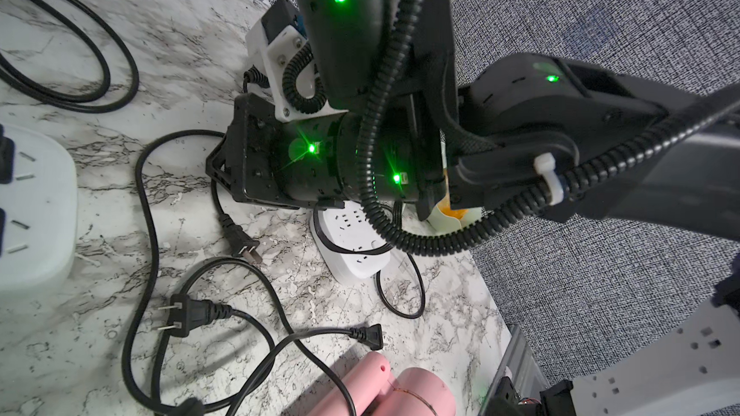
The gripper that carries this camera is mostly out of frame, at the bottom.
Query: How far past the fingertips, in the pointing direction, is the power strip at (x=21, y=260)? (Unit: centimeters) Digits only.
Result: 6.6
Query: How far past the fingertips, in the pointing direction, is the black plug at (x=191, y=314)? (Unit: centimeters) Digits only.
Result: 9.7
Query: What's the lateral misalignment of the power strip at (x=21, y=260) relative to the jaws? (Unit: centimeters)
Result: 16.4 to the left
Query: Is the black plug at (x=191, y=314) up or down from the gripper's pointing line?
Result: down
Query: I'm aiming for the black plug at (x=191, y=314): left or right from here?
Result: left
